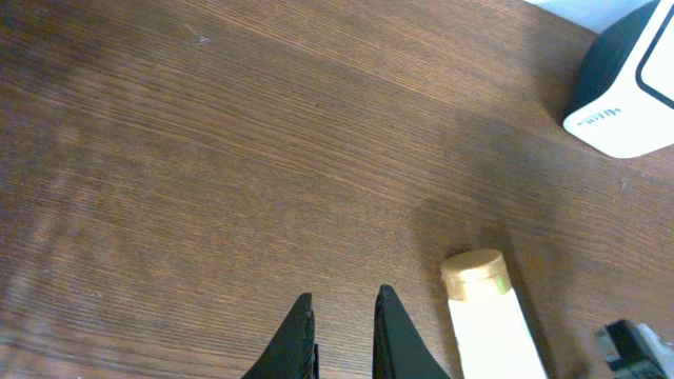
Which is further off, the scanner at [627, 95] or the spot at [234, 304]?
The scanner at [627, 95] lies farther out.
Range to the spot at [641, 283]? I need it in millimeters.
Close to 342 millimeters.
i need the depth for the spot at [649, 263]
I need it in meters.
About 0.349 meters from the camera.
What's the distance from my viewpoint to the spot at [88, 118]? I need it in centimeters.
Roughly 24.4 centimeters.
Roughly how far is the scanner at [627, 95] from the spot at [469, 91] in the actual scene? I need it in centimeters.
Close to 13.0 centimeters.
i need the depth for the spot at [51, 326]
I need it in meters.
The camera is 0.218 meters from the spot at [51, 326].
